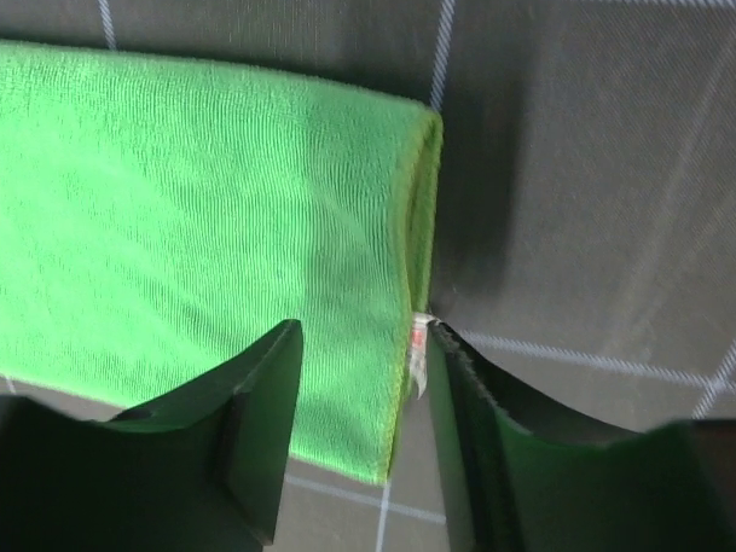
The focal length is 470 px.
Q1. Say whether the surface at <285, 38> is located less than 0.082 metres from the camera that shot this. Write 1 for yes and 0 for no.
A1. 0

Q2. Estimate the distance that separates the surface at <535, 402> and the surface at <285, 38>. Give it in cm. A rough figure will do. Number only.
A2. 12

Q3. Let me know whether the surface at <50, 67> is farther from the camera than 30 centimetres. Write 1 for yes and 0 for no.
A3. 0

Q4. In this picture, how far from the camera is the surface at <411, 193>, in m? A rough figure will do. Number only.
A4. 0.13

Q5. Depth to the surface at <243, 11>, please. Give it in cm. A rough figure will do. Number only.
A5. 13

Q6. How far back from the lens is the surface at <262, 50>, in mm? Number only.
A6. 138

